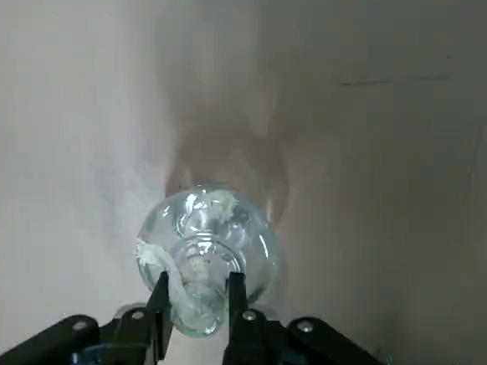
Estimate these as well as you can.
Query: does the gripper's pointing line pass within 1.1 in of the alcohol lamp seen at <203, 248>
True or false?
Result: True
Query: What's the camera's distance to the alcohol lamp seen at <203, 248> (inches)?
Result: About 6.5 in
